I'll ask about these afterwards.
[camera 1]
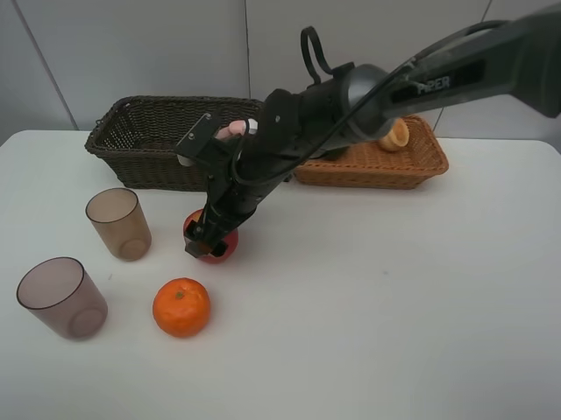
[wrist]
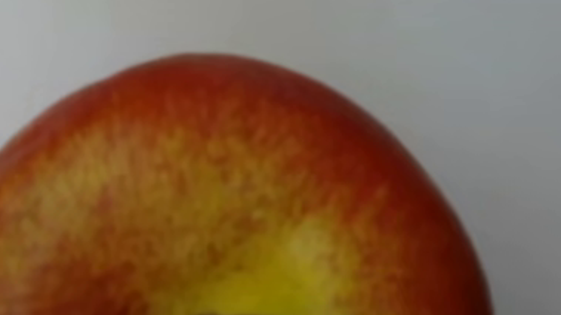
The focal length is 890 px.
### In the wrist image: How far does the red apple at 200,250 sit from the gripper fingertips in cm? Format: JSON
{"answer_cm": 1.9}

